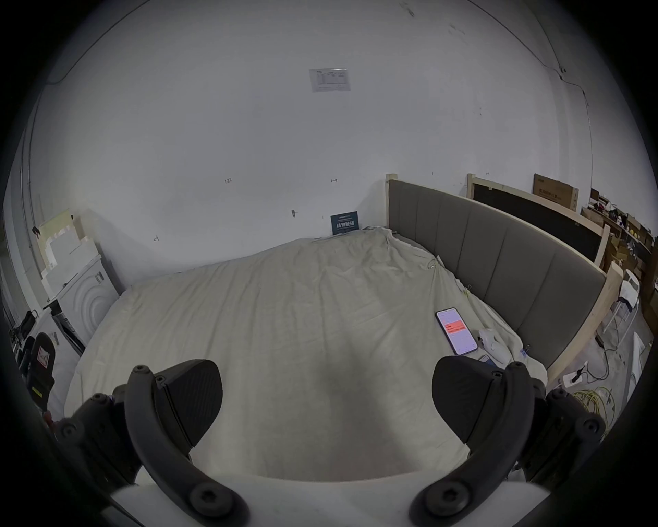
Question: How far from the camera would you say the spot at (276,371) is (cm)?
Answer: I'd estimate 45.7 centimetres.

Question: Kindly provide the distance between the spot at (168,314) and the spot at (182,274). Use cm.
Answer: approx 43.7 centimetres

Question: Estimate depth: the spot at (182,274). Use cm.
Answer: The spot at (182,274) sits about 101.7 centimetres away.

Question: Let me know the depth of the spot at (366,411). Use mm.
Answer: I'd estimate 346 millimetres.

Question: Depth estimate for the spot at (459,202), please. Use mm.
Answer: Roughly 566 millimetres from the viewpoint.

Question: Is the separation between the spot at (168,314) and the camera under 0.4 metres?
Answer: Nope.

